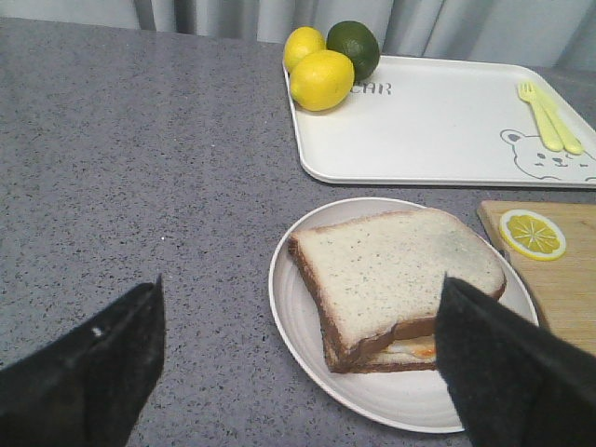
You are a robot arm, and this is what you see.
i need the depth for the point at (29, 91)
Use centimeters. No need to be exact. Depth: 50 cm.
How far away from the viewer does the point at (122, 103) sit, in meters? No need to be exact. Approximately 0.51 m.
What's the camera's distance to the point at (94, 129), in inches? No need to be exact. 18 in from the camera.
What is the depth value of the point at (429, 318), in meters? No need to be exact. The point at (429, 318) sits about 0.29 m away.
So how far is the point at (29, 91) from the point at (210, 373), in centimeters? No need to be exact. Somewhere around 39 cm.
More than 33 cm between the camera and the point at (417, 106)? Yes.
